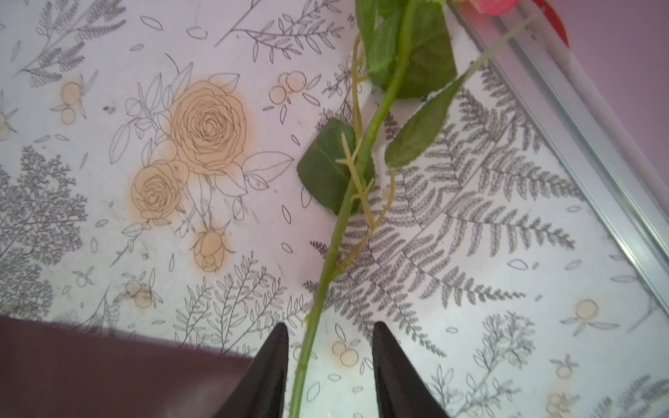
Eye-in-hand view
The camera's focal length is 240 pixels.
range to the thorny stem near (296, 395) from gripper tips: 5cm
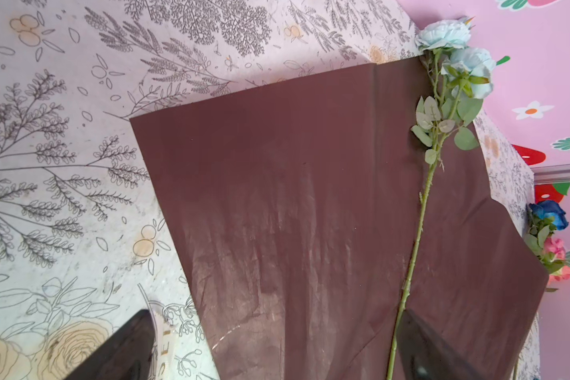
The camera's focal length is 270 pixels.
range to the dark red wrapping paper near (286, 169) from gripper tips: 17cm
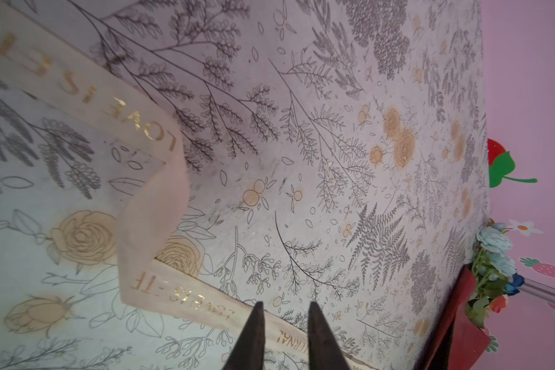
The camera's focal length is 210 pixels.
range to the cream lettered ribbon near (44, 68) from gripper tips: 14cm
